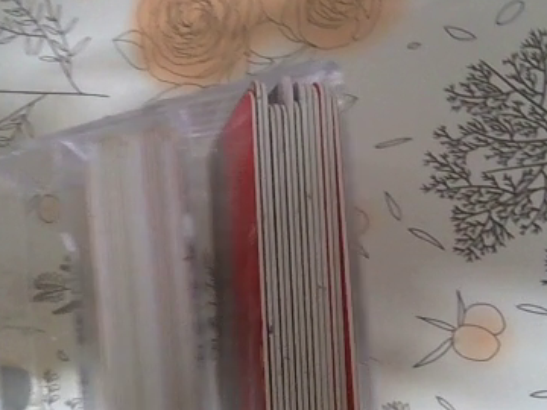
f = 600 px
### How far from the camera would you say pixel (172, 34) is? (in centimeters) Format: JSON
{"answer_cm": 18.3}

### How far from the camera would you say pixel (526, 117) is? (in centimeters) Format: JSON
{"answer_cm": 15.7}

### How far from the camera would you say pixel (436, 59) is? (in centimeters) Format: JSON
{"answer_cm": 16.3}

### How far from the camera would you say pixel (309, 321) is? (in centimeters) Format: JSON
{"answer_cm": 9.0}

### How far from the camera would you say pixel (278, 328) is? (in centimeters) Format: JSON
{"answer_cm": 9.0}

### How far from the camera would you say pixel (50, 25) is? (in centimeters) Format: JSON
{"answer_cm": 19.5}

